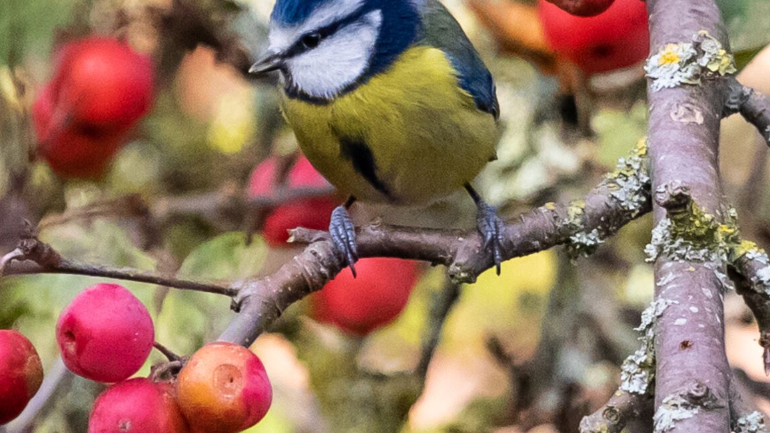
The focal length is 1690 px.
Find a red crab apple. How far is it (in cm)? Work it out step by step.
Position in the image: (599, 34)
Endpoints: (543, 33), (647, 35)
Size in pixels = sqrt((647 - 543)**2 + (35 - 33)**2) = 104 px
Physical size ~ 2.5 cm
Depth = focal length * physical size / size in pixels = 1690 * 2.5 / 104 = 40.6 cm
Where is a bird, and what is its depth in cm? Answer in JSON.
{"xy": [380, 90], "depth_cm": 42.5}
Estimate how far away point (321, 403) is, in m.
0.447
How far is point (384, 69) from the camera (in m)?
0.430
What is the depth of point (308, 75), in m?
0.428
